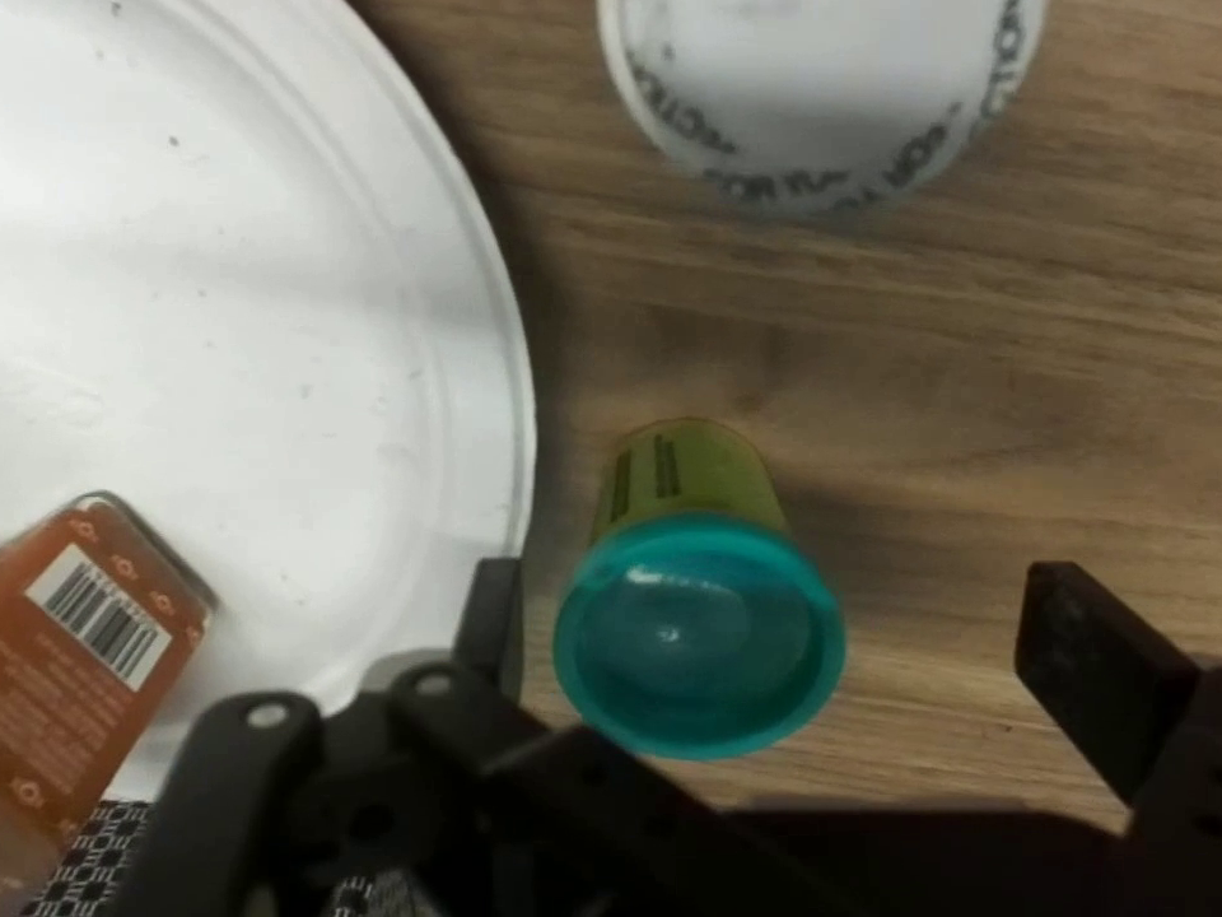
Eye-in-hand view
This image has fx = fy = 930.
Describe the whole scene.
An open black gripper reaches over a wood-grain surface, with a yellowish container with a teal top between its fingers. To the left is a large round white plate with an orange package bearing a barcode on it. A round white item with dark lettering around its edge sits at the top, and a black-and-white patterned material shows at the bottom left.
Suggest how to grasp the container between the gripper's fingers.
Gently, by opposite sides of its rim
What's the grasp width for the teal-capped jar seen at [688, 594], in millimetres? Reply in plain English.
Side to side, the width of the teal-capped jar seen at [688, 594] is about 47mm.
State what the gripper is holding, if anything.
The gripper is open and isn't holding anything.
How far does the camera sit from the thing seen at [288, 242], in millimetres? Reply in plain English.
The thing seen at [288, 242] appears at a camera distance of 184mm.
